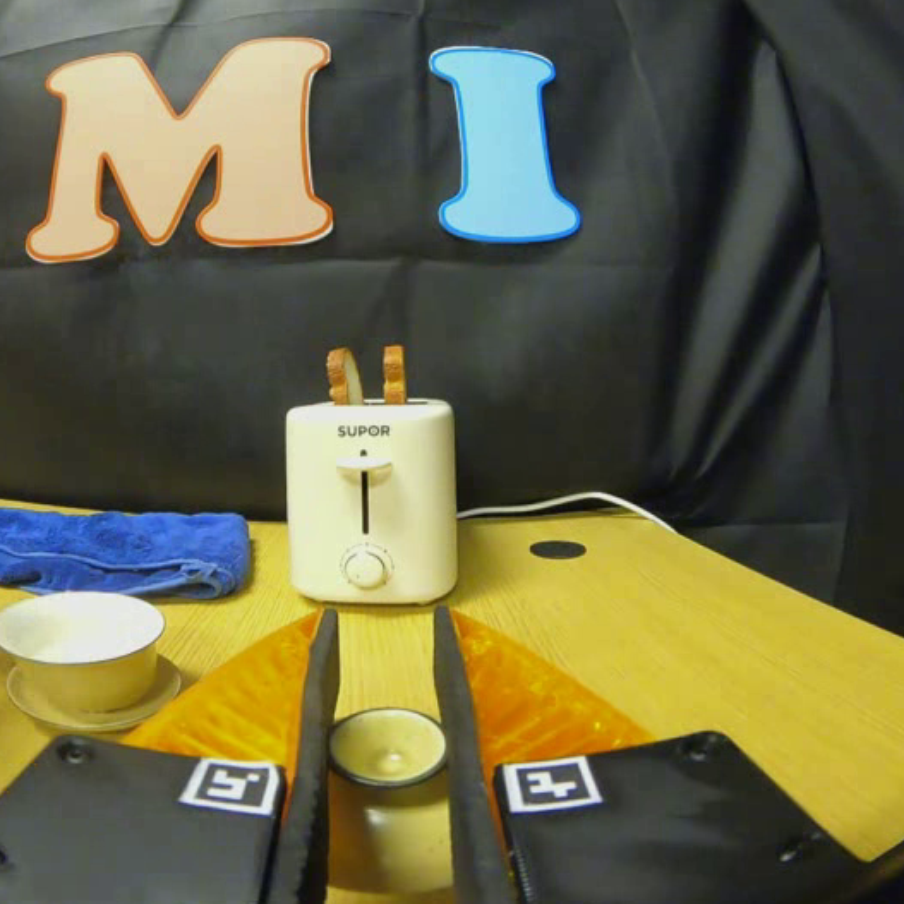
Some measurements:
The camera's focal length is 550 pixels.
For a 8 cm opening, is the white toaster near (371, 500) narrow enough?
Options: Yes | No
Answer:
No
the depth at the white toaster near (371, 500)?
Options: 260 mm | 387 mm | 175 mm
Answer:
387 mm
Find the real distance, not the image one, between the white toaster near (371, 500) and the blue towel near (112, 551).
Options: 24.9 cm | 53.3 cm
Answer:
24.9 cm
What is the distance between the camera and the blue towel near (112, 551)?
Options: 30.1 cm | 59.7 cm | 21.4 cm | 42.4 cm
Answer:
42.4 cm
